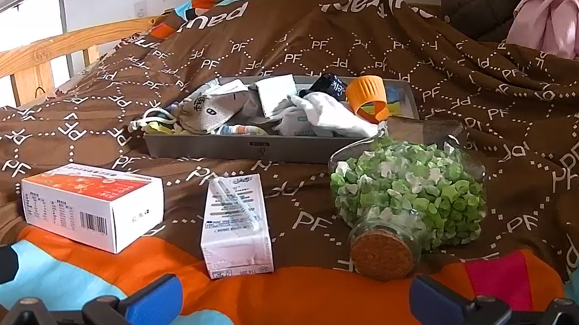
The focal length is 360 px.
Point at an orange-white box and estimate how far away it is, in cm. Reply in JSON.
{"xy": [93, 207], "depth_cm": 25.0}
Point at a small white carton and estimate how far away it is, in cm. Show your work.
Location: (237, 226)
Edges: (201, 230), (267, 222)
Apparent span = sqrt((267 - 201)^2 + (230 - 222)^2) = 66 px
True span ≈ 5.2 cm
Distance from the camera = focal length * true span / apparent span = 360 * 5.2 / 66 = 28.4 cm
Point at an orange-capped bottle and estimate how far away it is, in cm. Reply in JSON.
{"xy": [367, 97], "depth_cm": 38.7}
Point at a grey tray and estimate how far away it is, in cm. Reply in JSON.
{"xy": [244, 149], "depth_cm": 41.3}
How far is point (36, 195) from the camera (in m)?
0.263
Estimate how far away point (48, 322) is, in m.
0.060
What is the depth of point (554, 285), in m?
0.168
